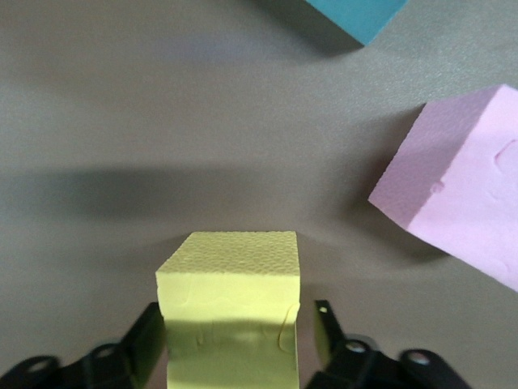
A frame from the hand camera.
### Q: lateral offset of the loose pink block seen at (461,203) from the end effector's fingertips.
Right 8.3cm

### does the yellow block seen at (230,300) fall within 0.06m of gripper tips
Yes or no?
Yes

